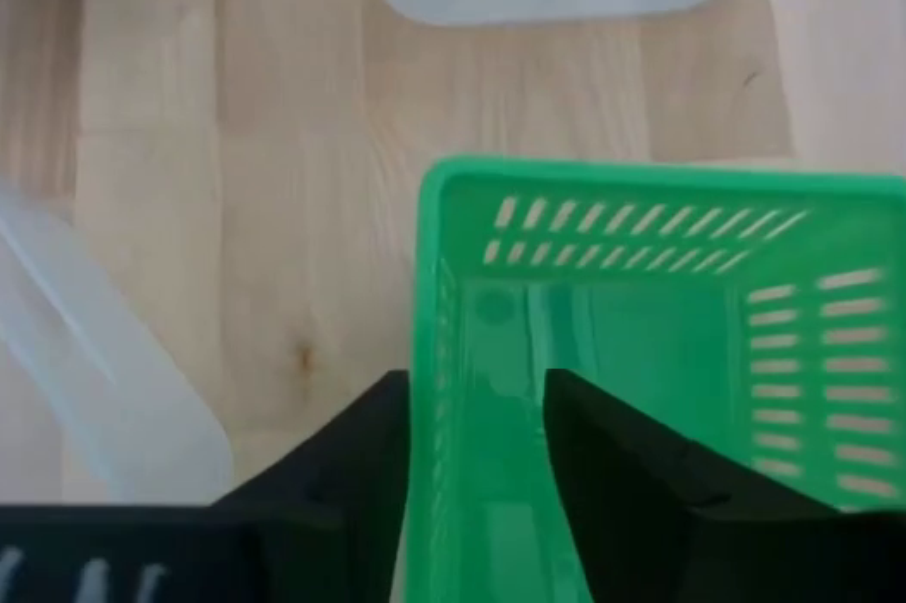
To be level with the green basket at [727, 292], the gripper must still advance 6.0 centimeters.
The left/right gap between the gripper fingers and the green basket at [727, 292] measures 8.1 centimeters to the right.
